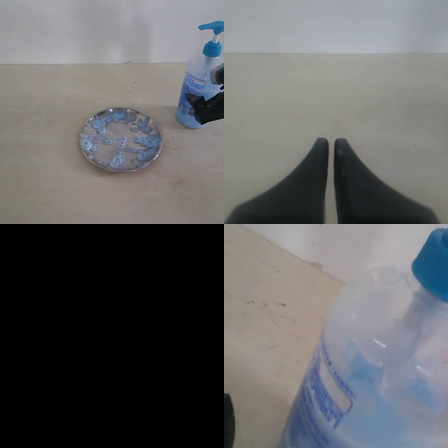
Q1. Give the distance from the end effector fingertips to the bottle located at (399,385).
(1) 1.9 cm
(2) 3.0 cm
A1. (1) 1.9 cm

